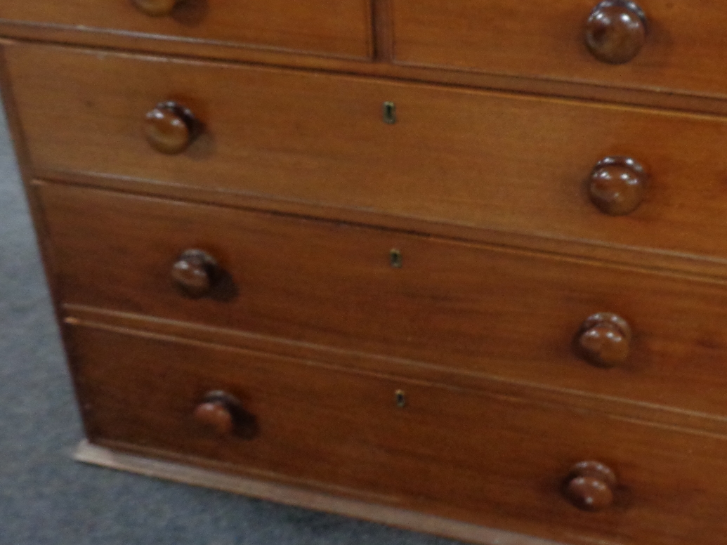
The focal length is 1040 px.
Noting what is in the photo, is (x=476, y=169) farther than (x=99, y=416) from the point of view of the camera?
No

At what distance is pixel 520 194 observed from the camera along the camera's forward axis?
1114mm

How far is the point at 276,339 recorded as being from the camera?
1.36 meters

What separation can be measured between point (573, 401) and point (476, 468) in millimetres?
187

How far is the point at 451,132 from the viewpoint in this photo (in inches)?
43.5

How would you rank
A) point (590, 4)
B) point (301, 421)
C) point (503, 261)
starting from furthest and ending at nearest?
point (301, 421)
point (503, 261)
point (590, 4)

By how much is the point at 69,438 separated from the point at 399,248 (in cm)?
71

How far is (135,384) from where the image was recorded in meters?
1.50

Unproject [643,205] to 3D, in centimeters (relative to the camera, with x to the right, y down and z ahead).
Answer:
(29, -7, 107)

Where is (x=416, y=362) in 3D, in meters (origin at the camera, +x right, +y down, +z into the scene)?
(0.07, 0.11, 1.30)

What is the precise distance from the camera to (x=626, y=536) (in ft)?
4.40

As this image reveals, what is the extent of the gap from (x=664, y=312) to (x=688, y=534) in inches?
13.4

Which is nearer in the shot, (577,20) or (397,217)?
(577,20)

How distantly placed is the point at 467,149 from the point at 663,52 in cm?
24

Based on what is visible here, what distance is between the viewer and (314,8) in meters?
1.08

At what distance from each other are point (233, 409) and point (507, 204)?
0.53 metres

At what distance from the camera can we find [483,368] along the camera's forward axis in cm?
127

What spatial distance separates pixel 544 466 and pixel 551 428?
0.21ft

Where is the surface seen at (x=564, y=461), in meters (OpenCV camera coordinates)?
(0.25, 0.24, 1.30)

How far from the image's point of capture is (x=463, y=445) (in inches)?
53.1

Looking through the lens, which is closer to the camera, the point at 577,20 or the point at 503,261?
the point at 577,20

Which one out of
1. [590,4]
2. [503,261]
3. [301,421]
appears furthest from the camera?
[301,421]

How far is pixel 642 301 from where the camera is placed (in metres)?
1.13
